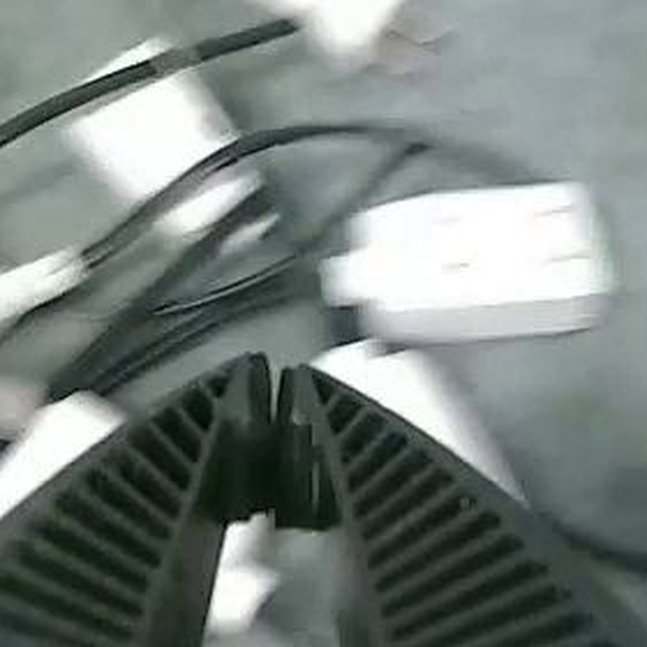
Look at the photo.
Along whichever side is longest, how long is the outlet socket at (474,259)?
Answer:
That's around 6.9 cm.
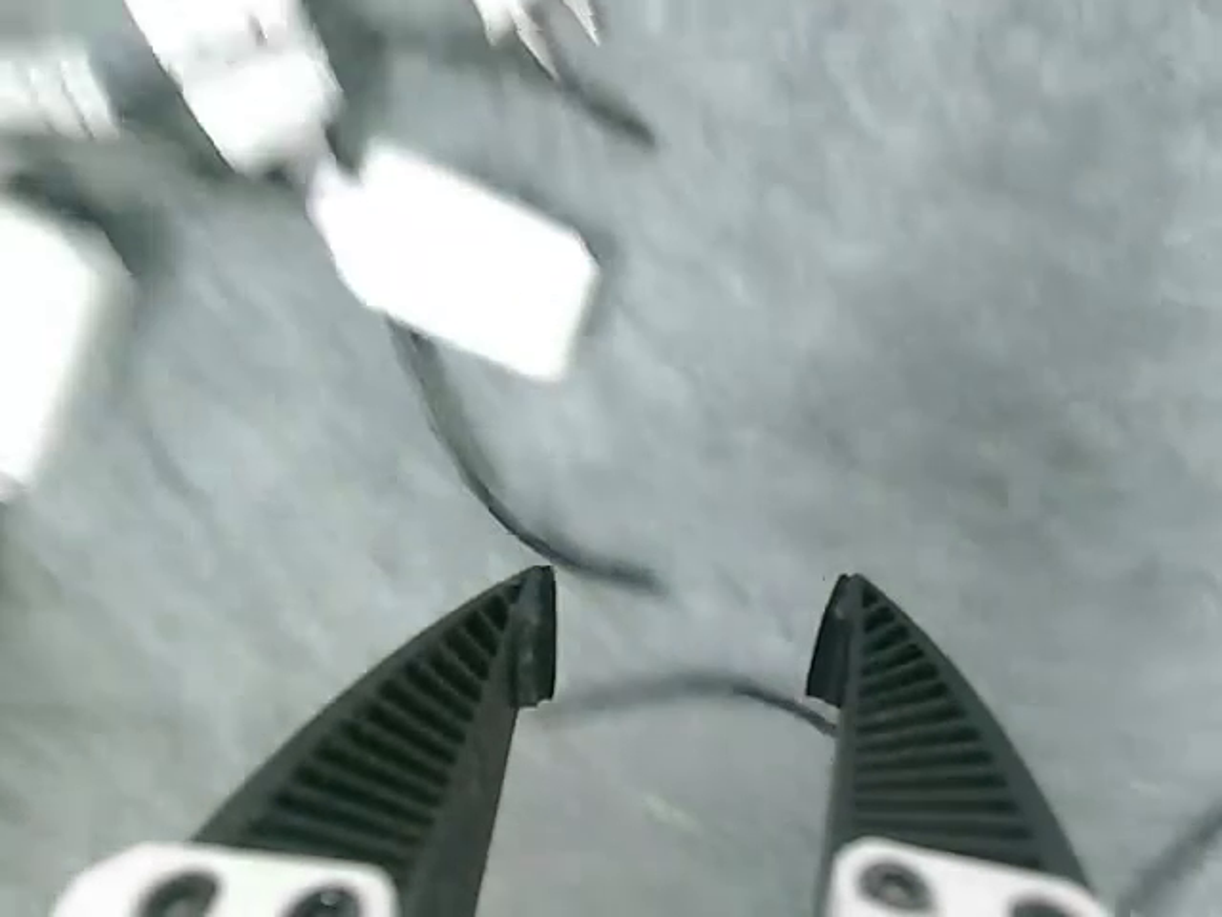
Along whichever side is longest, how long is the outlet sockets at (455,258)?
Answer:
That's around 6.8 cm.
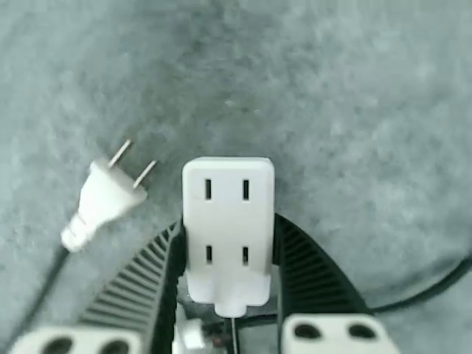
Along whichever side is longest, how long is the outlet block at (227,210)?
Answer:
That's around 5.8 cm.
